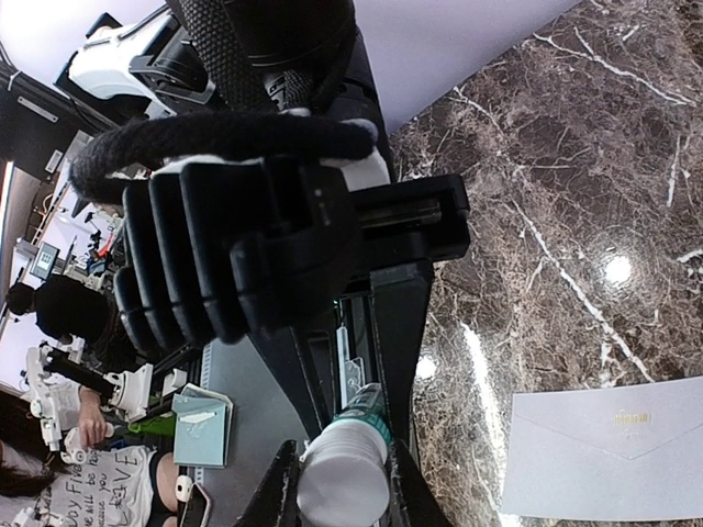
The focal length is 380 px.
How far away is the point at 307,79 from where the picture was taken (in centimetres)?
13.5

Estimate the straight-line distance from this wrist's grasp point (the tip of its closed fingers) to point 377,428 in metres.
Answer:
0.019

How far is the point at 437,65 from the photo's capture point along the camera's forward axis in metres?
0.556

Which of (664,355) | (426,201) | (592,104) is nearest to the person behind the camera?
(426,201)

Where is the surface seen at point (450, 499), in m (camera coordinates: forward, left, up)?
(0.296, -0.103, -0.220)

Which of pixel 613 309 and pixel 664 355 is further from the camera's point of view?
pixel 613 309

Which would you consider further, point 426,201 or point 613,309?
point 613,309

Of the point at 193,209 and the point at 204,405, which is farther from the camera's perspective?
the point at 204,405

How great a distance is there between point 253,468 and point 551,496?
0.430 meters

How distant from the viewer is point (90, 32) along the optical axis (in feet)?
0.881

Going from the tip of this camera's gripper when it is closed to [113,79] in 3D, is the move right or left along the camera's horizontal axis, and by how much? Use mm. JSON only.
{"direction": "left", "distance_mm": 184}

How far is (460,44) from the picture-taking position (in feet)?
1.721

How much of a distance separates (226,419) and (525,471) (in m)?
0.490

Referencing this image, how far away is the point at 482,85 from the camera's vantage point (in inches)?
19.52

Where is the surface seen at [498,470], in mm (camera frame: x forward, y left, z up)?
(280, -139, -182)

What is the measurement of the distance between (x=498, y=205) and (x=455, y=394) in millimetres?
213

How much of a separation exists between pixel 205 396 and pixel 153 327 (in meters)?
0.657

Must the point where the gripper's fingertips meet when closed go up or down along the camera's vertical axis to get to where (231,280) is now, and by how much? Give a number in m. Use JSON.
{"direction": "up", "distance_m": 0.050}

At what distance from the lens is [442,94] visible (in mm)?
601

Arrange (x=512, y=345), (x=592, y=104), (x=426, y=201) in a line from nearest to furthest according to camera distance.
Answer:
(x=426, y=201) → (x=512, y=345) → (x=592, y=104)

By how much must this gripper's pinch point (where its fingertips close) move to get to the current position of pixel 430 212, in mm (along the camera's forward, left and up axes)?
(29, -29, 69)

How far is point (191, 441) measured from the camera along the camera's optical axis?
0.638 m

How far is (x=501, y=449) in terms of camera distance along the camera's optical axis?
28.7 cm

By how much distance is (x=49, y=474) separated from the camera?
61.5 cm

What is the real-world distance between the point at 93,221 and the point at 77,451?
3376 millimetres

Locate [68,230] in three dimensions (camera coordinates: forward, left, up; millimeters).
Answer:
(3013, 2666, 335)

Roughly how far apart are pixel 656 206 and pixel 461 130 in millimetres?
293
